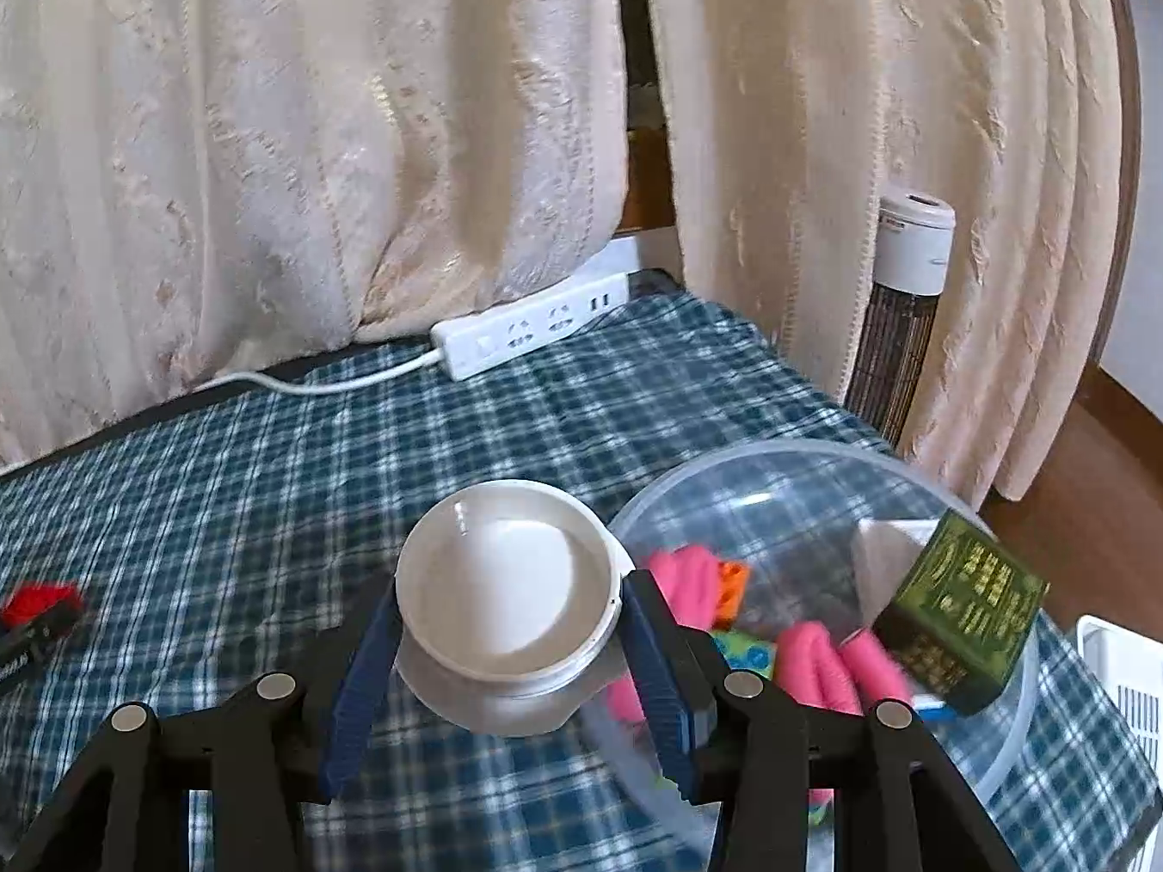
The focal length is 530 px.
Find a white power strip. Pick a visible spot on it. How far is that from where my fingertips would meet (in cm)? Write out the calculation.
Where the fingertips would meet: pixel (518, 592), depth ≈ 12.9 cm
White power strip: pixel (475, 342), depth ≈ 43.1 cm
Ahead = object depth − fingertip depth = 43.1 − 12.9 = 30.2 cm
Right of the fingertips ≈ -3.3 cm
Down from the fingertips ≈ -12.1 cm
Straight-line distance = √(ahead² + right² + down²) = √(30.2² + (-3.3)² + (-12.1)²) = 32.7 cm
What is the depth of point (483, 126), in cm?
39.1
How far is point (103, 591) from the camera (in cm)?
30.0
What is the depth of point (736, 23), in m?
0.36
